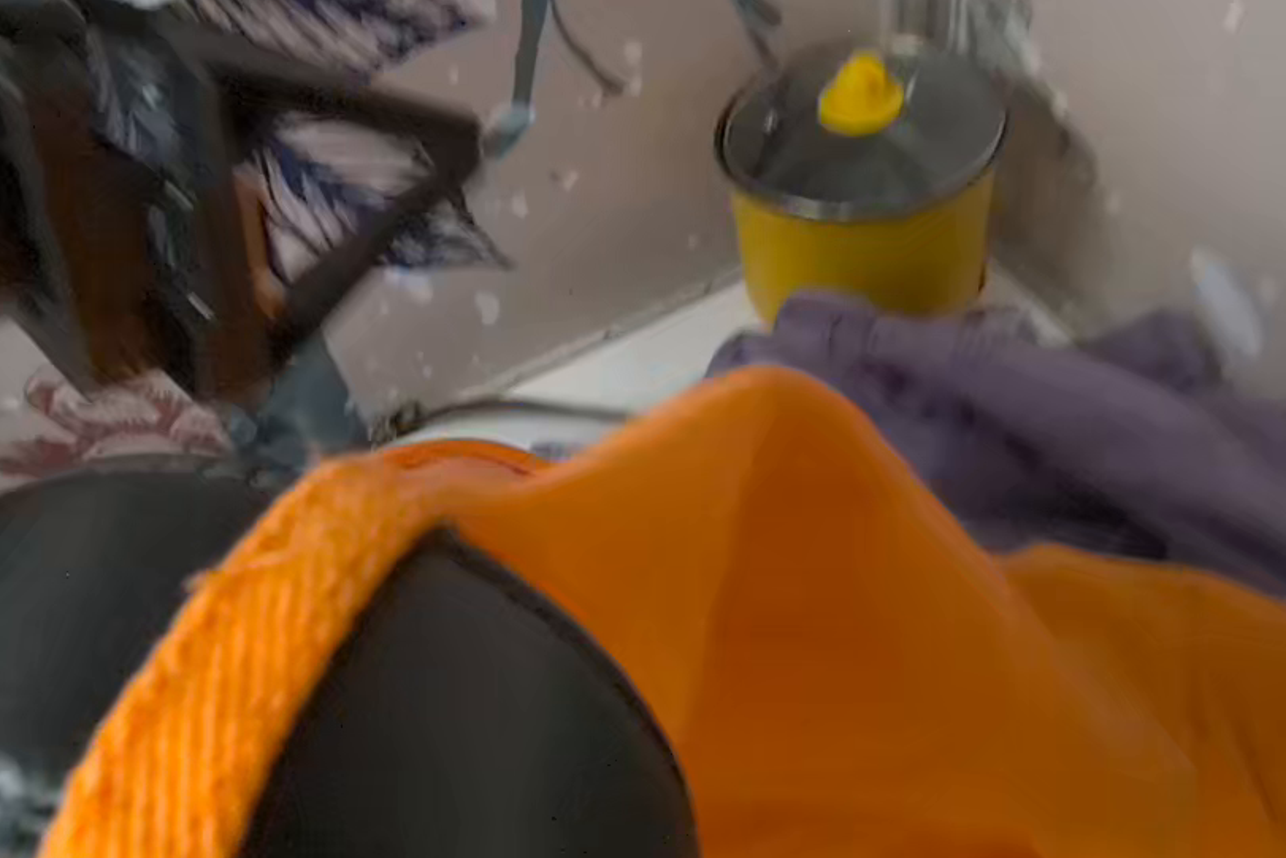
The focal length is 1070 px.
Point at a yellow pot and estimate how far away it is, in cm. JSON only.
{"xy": [857, 143], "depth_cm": 62.8}
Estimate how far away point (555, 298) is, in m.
0.788
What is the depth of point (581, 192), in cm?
73.9
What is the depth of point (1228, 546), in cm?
45.7
